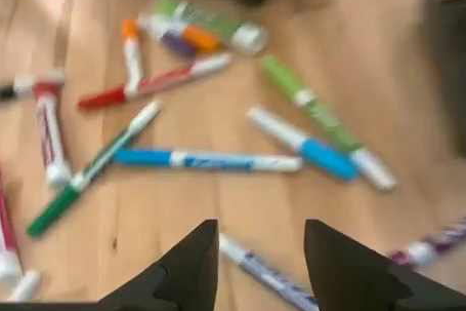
With 40 centimetres more along my pointing direction, would I still be short of the dark cap located at [0, 93]?
=> no
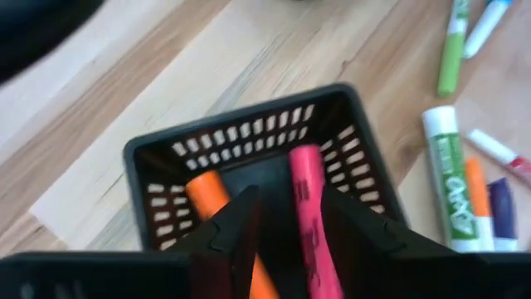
With 1 centimetre more along my pointing direction, would I still be short of the pink marker located at [309, 218]?
=> yes
